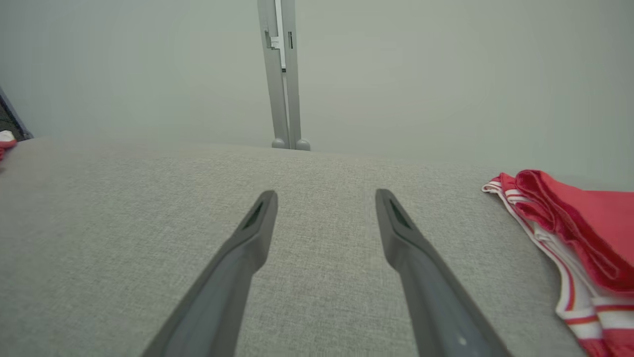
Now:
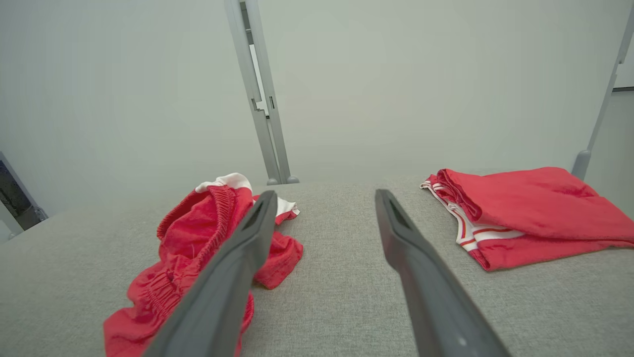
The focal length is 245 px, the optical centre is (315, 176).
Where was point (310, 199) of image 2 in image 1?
[315, 178]
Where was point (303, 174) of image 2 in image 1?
[316, 139]
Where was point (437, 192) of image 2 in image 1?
[514, 205]
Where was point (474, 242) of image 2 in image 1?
[594, 322]
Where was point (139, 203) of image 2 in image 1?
[99, 144]
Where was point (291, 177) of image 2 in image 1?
[301, 141]
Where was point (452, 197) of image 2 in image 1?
[546, 220]
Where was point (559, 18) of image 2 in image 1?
out of view
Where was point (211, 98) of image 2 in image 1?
[215, 25]
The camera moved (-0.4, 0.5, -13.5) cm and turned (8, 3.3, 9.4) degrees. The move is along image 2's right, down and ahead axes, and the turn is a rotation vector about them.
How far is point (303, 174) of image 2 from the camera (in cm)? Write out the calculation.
Same point in image 1: (316, 139)
Lens distortion: small
Corrected for the turn = (316, 139) rotated by (-8, -3.3, -9.4) degrees = (299, 175)
Parallax in x = 299 - 303 = -4 px, too small to triangulate
Estimated depth ≈ 81.4 cm
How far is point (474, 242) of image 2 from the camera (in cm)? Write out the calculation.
Same point in image 1: (594, 322)
Lens distortion: too large to triangulate
Estimated depth ≈ 26.5 cm
